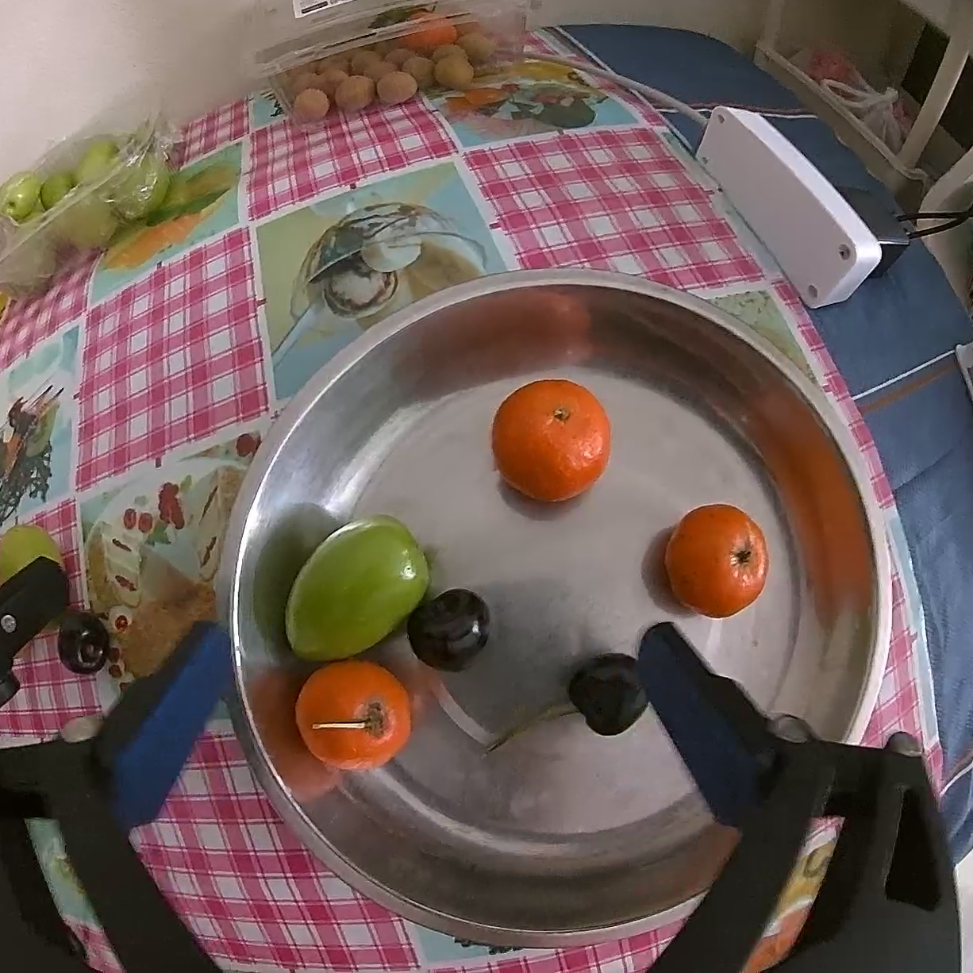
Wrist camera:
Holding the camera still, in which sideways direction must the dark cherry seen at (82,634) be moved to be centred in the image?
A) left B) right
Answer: B)
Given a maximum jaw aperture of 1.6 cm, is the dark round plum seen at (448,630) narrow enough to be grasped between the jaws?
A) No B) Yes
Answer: A)
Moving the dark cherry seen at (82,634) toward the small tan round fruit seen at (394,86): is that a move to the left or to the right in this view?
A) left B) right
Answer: B)
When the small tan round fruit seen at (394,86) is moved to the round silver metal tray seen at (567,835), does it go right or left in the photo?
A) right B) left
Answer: A)
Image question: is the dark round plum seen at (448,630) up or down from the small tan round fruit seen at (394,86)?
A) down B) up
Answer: A)
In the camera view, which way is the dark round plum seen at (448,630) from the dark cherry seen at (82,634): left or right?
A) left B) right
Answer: B)
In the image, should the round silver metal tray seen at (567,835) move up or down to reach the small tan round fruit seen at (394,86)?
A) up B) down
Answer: A)
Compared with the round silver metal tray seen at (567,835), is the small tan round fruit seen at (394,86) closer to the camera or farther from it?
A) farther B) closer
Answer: A)
